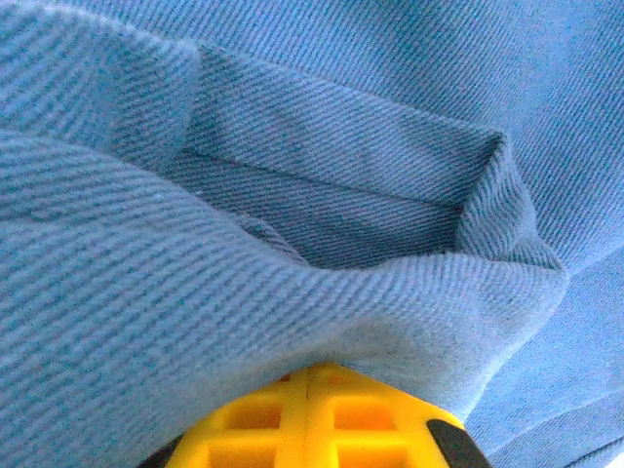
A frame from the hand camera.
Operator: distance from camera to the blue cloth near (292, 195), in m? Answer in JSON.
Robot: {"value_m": 0.095}
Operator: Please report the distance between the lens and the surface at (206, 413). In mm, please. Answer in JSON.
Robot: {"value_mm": 61}
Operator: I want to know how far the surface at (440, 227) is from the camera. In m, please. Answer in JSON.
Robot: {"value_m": 0.104}
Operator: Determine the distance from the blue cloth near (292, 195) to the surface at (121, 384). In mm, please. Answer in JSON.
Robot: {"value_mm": 59}
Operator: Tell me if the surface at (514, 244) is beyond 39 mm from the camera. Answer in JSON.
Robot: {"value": true}
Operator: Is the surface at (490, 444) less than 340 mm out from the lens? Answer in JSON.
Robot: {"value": true}
